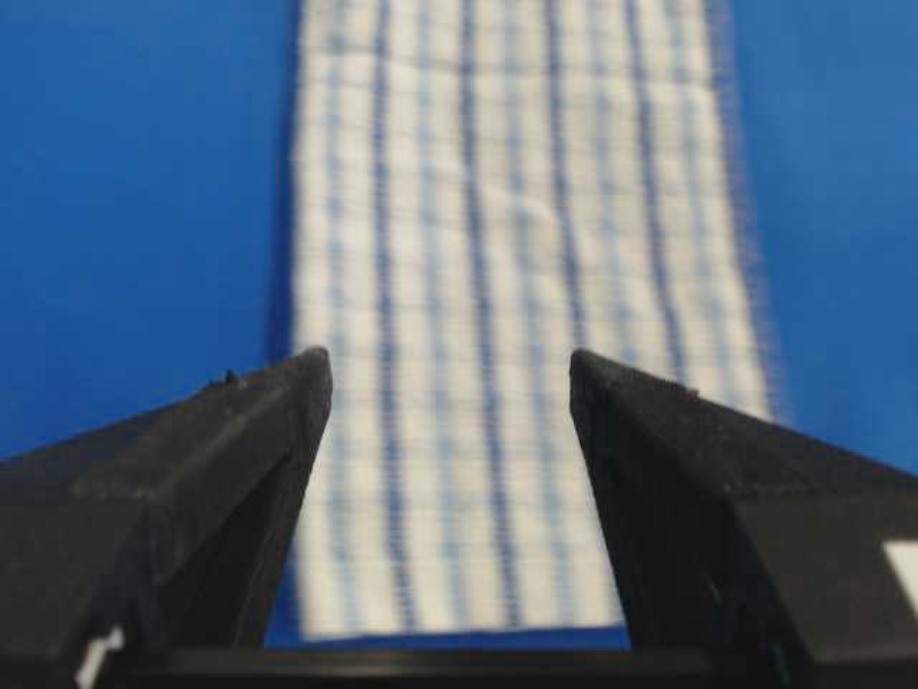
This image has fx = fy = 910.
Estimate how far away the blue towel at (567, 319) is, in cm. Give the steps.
True size ≈ 13.4 cm
Endpoints: (294, 319), (765, 319)
Size in the image = 765 - 294 = 471 px
Distance = focal length · true size / size in the image = 910 · 13.4 / 471 = 25.9 cm
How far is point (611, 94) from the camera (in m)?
0.276
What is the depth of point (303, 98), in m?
0.265
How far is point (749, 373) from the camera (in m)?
0.257
